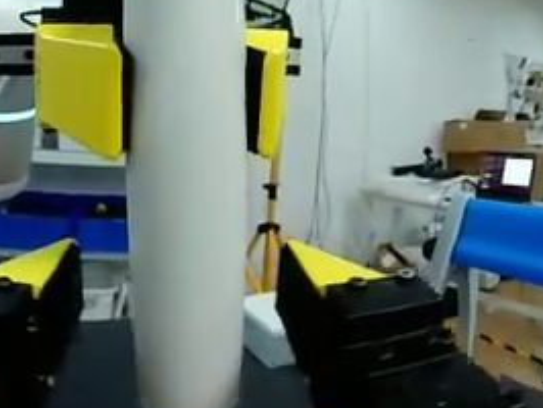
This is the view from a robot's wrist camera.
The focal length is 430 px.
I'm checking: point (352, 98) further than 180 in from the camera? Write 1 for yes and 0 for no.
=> 0
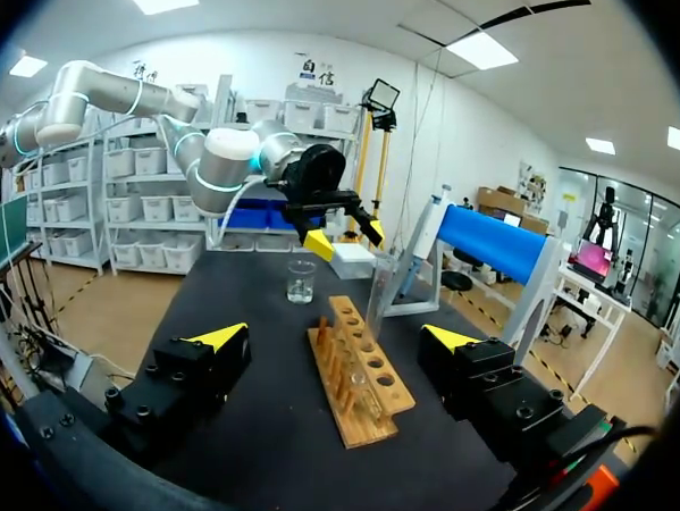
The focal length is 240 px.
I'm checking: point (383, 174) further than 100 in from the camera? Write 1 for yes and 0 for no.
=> 0
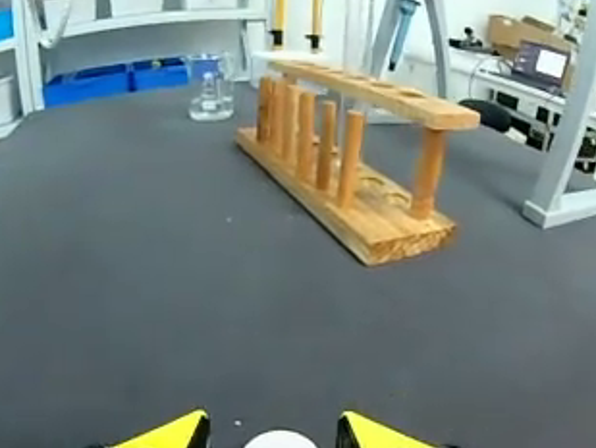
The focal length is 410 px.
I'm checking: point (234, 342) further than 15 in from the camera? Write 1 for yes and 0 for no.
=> 0
